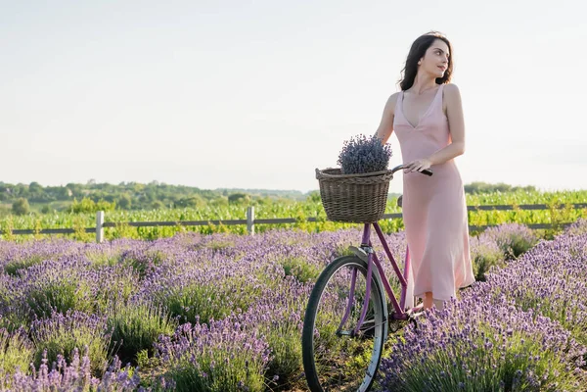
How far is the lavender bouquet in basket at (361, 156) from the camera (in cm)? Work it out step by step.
Edge pixels: (339, 153), (392, 153)
Real span: about 29.5 cm
Span in the image = 392 - 339 = 53 px
Focal length: about 580 px
Depth = focal length * real span / span in the image = 580 * 29.5 / 53 = 322.8 cm
